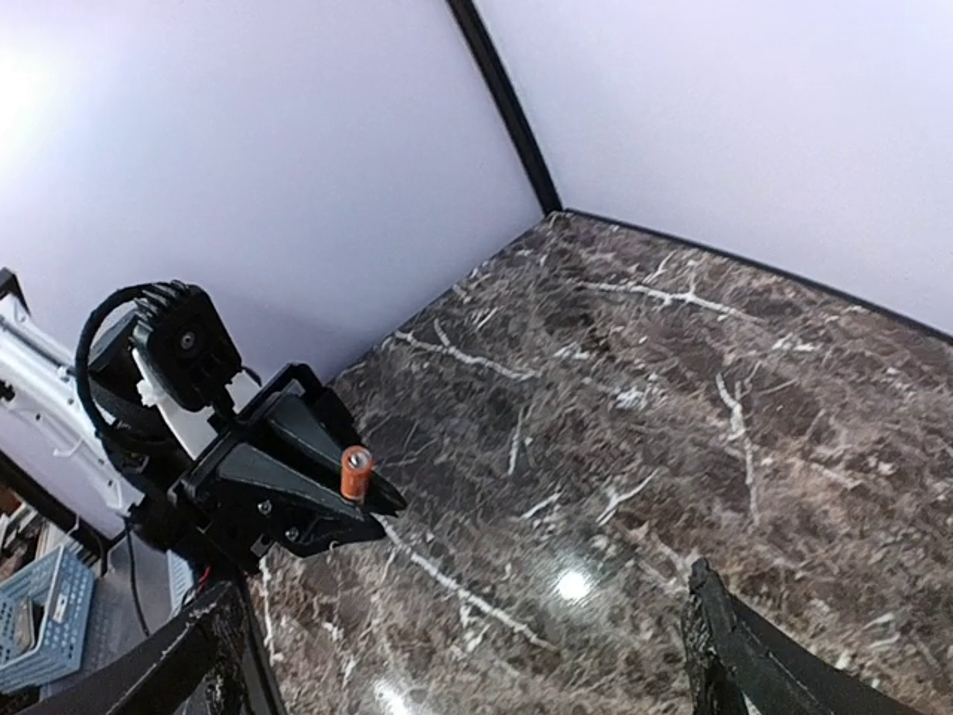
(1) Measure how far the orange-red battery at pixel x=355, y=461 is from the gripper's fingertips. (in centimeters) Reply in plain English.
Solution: Something like 8.7 cm.
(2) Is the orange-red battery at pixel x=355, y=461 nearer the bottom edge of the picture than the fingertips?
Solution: No.
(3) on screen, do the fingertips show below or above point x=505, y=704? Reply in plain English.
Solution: In the image, the fingertips are above point x=505, y=704.
